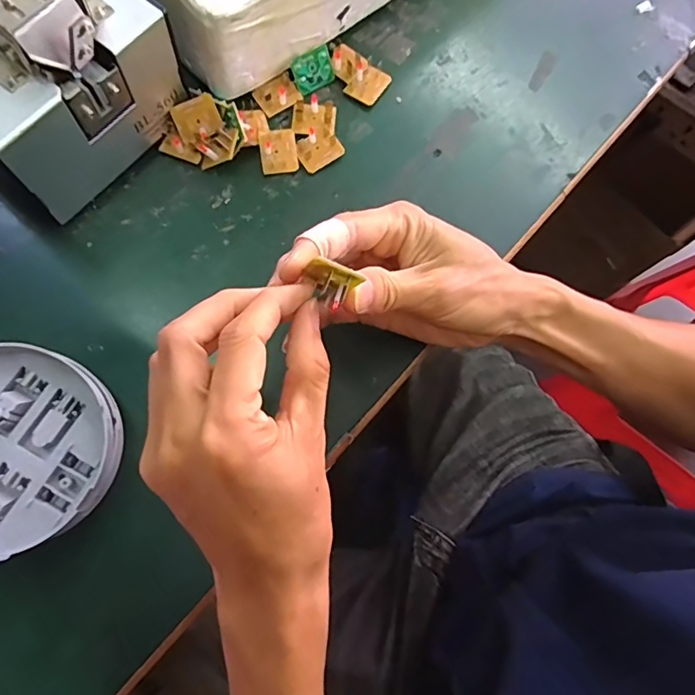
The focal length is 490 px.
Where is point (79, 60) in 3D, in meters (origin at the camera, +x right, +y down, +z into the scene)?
(-0.144, -0.154, 0.260)

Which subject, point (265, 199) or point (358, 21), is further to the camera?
point (358, 21)

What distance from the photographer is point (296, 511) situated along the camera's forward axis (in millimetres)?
194

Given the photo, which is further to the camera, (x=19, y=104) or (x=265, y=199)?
(x=265, y=199)

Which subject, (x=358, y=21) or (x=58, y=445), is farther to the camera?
(x=358, y=21)

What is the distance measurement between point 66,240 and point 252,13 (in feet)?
0.59

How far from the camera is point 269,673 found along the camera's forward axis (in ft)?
0.68

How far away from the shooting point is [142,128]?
31.7 centimetres

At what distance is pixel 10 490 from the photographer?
242 mm

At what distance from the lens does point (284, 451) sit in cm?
19.0

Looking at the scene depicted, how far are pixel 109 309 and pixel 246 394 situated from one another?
17.3cm

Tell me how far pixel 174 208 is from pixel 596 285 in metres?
0.76

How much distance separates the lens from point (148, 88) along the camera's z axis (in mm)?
301

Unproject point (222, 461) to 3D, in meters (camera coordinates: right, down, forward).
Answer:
(-0.044, 0.040, 0.171)

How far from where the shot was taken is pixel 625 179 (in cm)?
75.9

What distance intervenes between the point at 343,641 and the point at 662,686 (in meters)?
0.27

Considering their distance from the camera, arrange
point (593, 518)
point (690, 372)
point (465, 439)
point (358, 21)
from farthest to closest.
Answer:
point (465, 439)
point (593, 518)
point (358, 21)
point (690, 372)

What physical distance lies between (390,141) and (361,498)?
0.78 m

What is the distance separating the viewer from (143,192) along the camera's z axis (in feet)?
1.08

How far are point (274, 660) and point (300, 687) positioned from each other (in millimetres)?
17

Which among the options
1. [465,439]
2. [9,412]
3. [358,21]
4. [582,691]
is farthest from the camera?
[465,439]

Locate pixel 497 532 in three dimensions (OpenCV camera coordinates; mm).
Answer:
(132, 164, 440)

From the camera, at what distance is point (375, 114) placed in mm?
361
